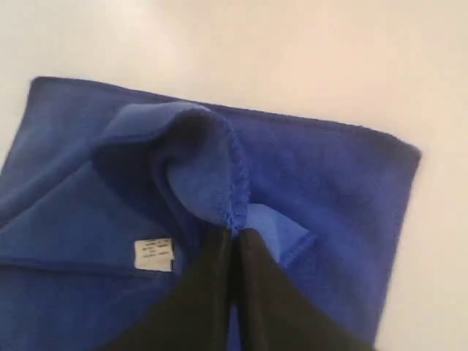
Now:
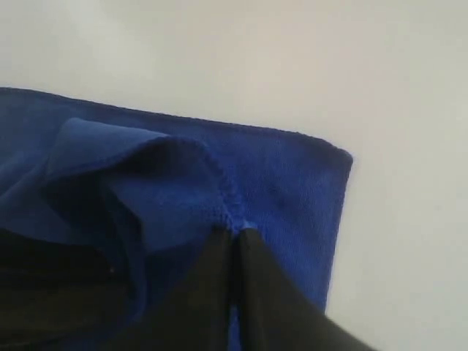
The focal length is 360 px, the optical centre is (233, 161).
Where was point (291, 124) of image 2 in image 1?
[354, 118]
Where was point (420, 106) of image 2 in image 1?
out of view
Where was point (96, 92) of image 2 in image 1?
[154, 83]
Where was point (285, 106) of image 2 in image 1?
[348, 99]
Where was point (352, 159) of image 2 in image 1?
[420, 155]
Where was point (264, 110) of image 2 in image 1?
[325, 102]
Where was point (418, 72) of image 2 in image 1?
out of view
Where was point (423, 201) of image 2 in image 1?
out of view
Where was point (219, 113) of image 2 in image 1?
[278, 106]
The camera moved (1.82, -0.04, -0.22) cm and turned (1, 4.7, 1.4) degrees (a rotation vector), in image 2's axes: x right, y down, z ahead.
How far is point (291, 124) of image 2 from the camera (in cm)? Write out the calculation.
Same point in image 1: (354, 118)
Lens distortion: small
Corrected for the turn = (354, 118) rotated by (-1, -4.7, -1.4) degrees = (321, 123)
Parallax in x = 321 - 291 = 30 px
Pixels from centre = 321 - 233 = 88 px
Depth = (focal length * move right - pixels from centre * move ahead) / parallax = (360 * 1.82 - 88 * (-0.22)) / 30 = (655.2 - (-19.36)) / 30 = 674.56 / 30 = 22.5 cm
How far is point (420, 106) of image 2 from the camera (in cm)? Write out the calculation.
Same point in image 1: out of view, so can't triangulate
Estimated depth: about 21.7 cm
